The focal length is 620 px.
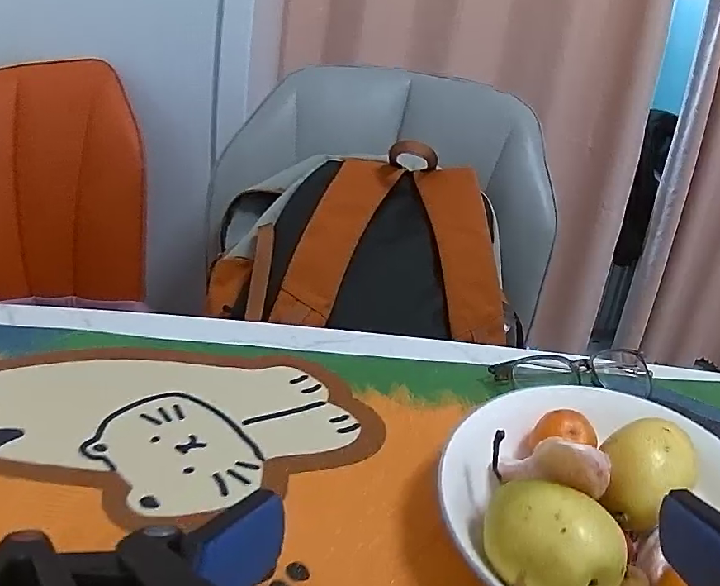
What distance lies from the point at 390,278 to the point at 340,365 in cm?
25.4

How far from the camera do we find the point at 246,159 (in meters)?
0.821

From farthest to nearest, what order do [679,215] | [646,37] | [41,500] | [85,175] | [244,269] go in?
[679,215] → [646,37] → [85,175] → [244,269] → [41,500]

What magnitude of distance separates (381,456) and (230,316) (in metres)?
0.380

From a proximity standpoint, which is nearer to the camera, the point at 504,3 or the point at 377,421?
the point at 377,421

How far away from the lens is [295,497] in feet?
1.130

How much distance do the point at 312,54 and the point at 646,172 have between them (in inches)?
37.65

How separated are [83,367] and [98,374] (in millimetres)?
17

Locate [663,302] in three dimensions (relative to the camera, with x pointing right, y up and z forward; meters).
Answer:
(0.876, -0.015, 1.632)

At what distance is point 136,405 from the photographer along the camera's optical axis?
40.6 centimetres

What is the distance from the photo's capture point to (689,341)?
170.5 centimetres

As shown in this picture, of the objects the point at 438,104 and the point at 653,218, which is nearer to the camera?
the point at 438,104

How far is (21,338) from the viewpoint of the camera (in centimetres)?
46.5

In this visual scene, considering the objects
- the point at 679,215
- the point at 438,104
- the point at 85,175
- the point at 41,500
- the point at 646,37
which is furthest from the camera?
the point at 679,215

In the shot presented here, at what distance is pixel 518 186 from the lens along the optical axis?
30.38 inches

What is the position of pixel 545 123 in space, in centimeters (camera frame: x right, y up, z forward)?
(44.4, 42.7, 143.3)

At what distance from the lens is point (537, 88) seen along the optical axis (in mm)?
1401

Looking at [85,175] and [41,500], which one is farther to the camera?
[85,175]

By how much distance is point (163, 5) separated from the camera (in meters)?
0.923

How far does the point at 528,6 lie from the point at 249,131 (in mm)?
857

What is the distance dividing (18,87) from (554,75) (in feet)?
3.835

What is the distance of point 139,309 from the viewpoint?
974mm

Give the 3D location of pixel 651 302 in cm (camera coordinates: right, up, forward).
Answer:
(82.6, -1.6, 161.6)
